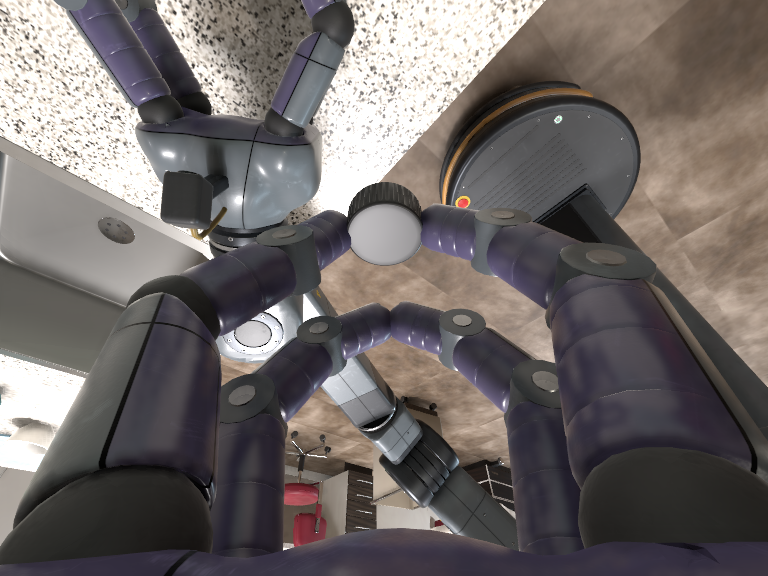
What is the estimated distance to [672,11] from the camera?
959mm

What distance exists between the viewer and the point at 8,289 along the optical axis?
606 millimetres

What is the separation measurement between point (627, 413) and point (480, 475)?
389.3 cm

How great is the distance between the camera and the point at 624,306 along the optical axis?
0.065 m

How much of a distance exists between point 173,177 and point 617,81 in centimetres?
139.3

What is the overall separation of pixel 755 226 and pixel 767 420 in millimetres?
1475

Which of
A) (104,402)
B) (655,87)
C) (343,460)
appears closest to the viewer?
(104,402)

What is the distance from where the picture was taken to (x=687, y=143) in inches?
48.17

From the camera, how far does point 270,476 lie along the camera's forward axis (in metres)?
0.090

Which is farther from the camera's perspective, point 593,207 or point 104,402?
point 593,207

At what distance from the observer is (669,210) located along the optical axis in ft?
4.661

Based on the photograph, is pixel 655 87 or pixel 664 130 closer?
pixel 655 87

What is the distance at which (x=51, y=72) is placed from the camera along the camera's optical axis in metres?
0.288

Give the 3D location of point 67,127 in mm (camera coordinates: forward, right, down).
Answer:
(319, -301, -153)

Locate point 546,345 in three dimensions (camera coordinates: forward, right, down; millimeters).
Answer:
(2086, 1010, 357)

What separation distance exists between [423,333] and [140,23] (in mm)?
251

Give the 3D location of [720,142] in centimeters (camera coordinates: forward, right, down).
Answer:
(122.3, 122.6, -53.0)

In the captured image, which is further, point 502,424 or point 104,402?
point 502,424

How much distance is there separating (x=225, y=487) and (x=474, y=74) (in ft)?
1.115

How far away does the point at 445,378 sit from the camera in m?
2.337

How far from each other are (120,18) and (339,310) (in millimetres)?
1671

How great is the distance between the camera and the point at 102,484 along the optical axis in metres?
0.041

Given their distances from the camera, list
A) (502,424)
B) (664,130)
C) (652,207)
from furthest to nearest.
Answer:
(502,424), (652,207), (664,130)
